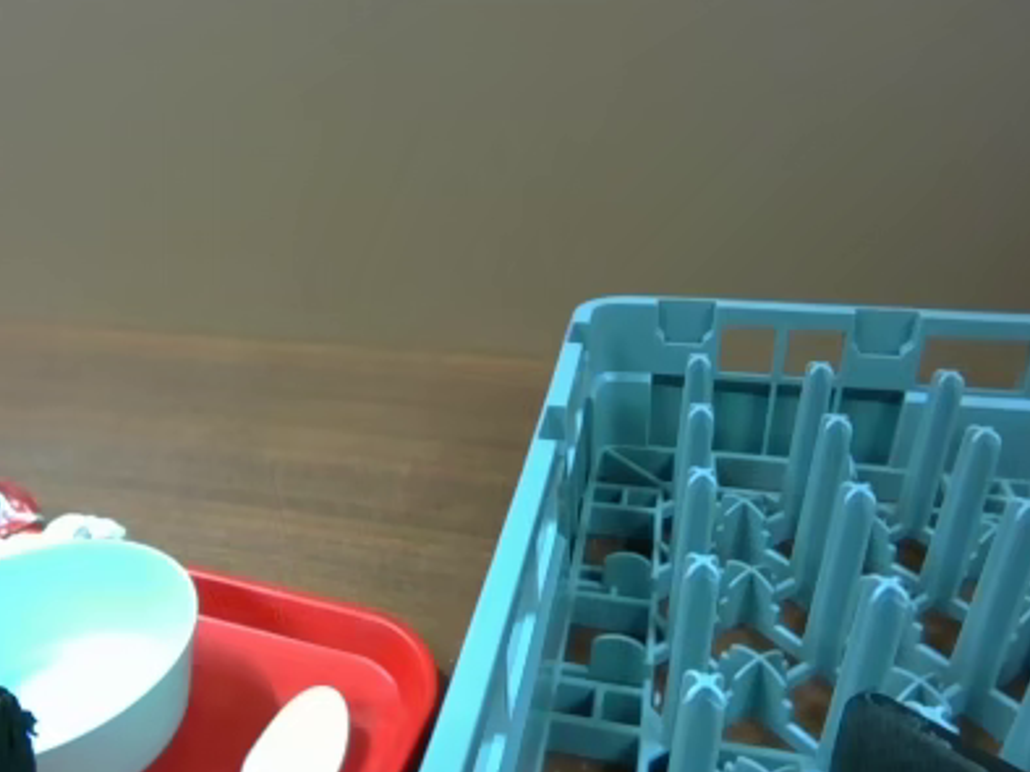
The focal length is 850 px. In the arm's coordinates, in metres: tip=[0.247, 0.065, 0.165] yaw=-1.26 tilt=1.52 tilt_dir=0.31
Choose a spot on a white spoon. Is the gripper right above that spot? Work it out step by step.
White spoon: at (296, 754)
Spot straight below the gripper: below the image
Gap right in the image ~ -0.055 m
Gap up in the image ~ 0.145 m
Image right, in the arm's axes = (cos(yaw), sin(yaw)) = (cos(-1.26), sin(-1.26)) = (0.306, -0.952)
Image up, in the arm's axes = (-sin(yaw), cos(yaw)) = (0.952, 0.306)
Move = gap right * image right + gap up * image up = -0.055 * (0.306, -0.952) + 0.145 * (0.952, 0.306) = (0.121, 0.097) m
New position = tip + move = (0.247, 0.065) + (0.121, 0.097) = (0.368, 0.162) m
Length of the move = sqrt(0.121**2 + 0.097**2) = 0.155 m
Lined up (within 0.02 m)? 0.155 >= 0.02, so no
